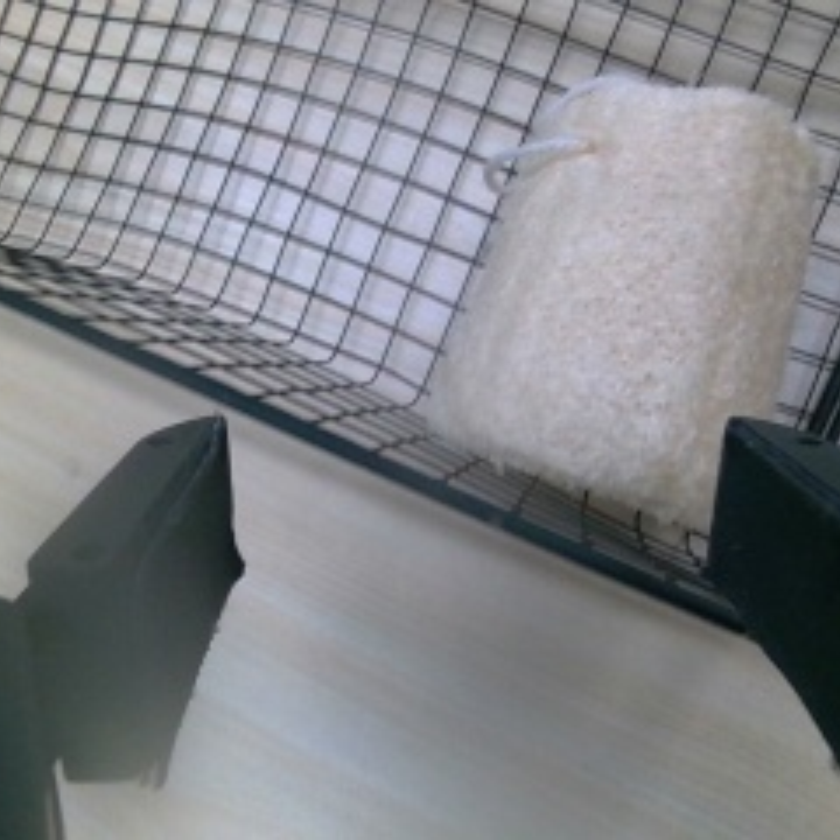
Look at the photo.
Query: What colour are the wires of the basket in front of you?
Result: The basket's wires are black.
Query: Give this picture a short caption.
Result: Loofah in a wire basket
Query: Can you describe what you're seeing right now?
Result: I see a cream-coloured loofah with a white cord loop lying in a dark wire mesh basket on a pale wood-like surface, with my two dark gripper fingers in the foreground.
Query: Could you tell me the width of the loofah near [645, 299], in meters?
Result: 0.061 m
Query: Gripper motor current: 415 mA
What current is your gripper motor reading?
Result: 415 mA
